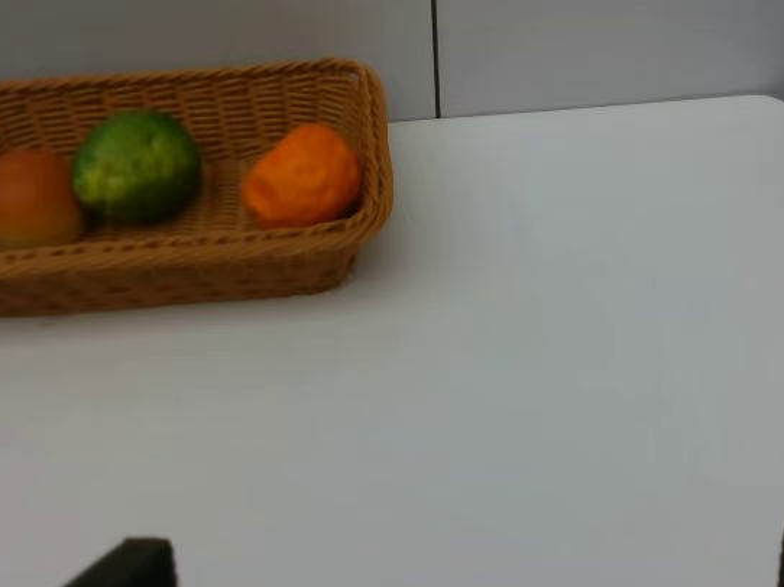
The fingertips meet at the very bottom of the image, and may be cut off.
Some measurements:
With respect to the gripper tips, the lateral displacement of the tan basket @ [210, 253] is 13.4cm to the left.
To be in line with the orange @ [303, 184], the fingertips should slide 8.8cm to the left.
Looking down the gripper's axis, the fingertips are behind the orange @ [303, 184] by 41.5cm.
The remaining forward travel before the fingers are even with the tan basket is 37.1cm.
